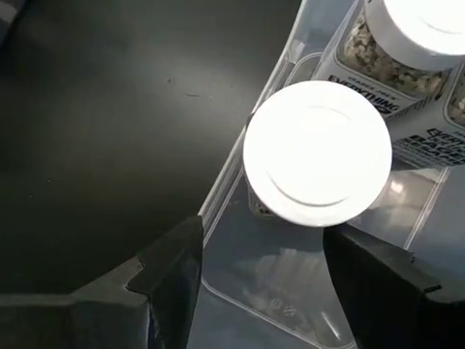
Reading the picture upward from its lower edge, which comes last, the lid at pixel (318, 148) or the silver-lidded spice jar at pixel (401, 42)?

the silver-lidded spice jar

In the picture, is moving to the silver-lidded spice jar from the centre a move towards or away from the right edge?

towards

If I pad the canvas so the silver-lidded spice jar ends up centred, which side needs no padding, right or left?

left

